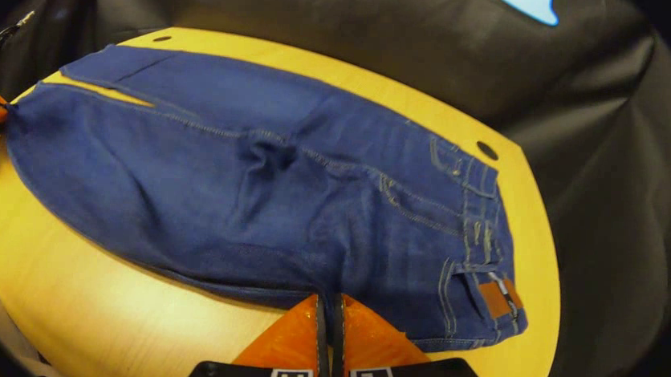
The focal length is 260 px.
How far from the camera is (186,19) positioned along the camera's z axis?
0.470m

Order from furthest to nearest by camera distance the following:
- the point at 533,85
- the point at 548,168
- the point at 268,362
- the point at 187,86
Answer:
1. the point at 548,168
2. the point at 533,85
3. the point at 187,86
4. the point at 268,362

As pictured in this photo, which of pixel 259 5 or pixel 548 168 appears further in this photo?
pixel 548 168

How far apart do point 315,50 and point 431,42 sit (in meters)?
0.260

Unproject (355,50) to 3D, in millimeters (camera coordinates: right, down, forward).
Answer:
(45, -343, 485)

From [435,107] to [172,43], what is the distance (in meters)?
0.618

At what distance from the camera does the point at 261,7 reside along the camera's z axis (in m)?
0.428

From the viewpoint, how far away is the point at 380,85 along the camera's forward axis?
46.3 centimetres

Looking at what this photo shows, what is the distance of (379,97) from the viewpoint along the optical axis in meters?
0.422

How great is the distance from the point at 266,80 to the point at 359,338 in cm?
34.7

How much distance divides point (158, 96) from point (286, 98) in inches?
7.01

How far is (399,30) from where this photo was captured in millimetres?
427

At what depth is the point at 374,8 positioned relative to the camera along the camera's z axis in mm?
397

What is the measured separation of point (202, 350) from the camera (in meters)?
0.123

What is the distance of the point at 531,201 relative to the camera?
35.8 cm

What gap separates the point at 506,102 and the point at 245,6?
0.667 meters

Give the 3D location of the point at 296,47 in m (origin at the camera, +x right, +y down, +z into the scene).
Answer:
(-0.088, -0.371, 0.507)

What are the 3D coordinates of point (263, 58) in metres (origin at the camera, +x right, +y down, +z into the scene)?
(-0.137, -0.285, 0.424)

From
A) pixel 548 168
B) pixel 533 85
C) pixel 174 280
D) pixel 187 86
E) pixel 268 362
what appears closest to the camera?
pixel 268 362

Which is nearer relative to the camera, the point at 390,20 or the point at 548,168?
the point at 390,20

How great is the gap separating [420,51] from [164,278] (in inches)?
23.45

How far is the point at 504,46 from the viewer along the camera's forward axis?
0.373 metres

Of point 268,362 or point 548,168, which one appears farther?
point 548,168
